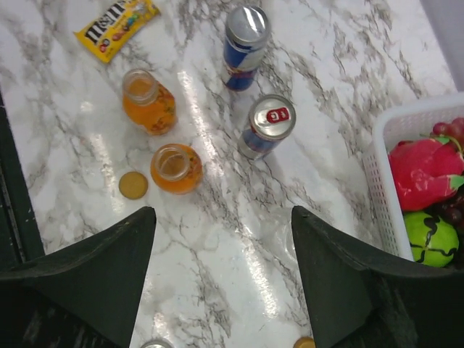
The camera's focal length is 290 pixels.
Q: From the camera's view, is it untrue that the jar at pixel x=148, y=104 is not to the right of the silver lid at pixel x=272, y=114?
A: No.
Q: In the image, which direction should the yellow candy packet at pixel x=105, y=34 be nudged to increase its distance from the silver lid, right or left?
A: Left.
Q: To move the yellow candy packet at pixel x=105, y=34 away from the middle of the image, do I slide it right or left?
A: Left.
